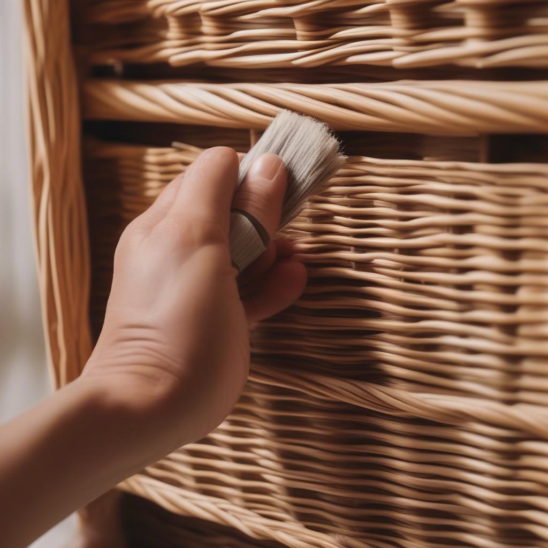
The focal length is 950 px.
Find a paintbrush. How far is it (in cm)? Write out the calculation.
Pixel: (303, 176)
Endpoints: (234, 265), (318, 120)
Size in the image = sqrt((318 - 234)**2 + (265 - 120)**2) = 168 px
True size ~ 7.5 cm
Depth = focal length * true size / size in the image = 950 * 7.5 / 168 = 42.4 cm
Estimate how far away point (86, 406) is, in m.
0.380
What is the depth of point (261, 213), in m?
0.426
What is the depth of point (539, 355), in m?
0.395
